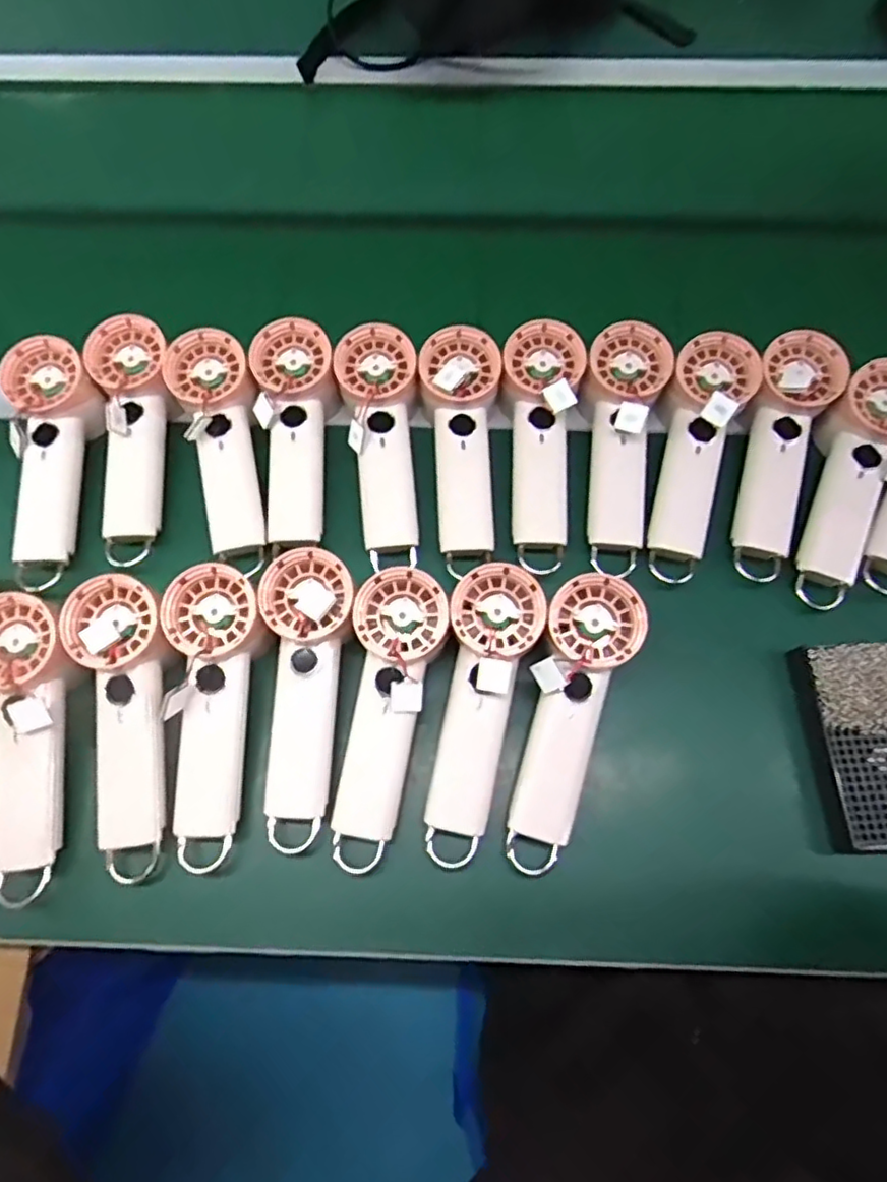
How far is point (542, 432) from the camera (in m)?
0.47
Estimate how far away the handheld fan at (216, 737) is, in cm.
43.1
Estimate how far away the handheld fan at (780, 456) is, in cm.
49.5
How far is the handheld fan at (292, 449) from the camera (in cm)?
50.7
